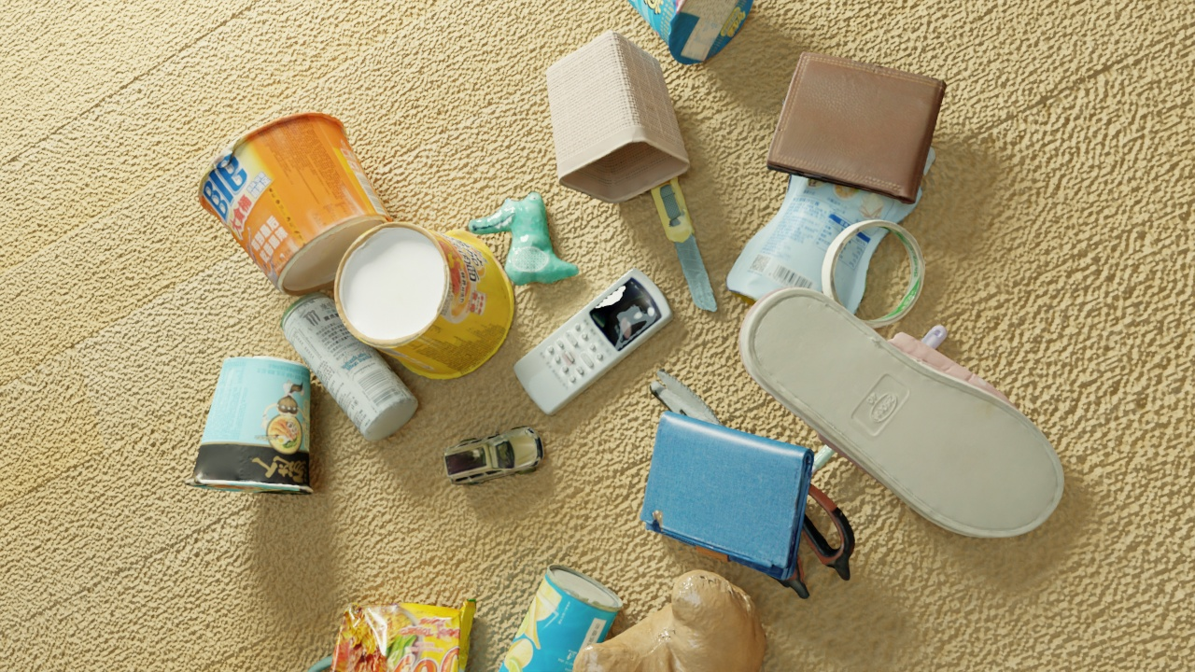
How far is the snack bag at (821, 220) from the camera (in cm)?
71.0
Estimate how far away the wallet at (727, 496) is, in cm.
68.0
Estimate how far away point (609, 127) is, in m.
0.69
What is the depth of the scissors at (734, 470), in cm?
70.4
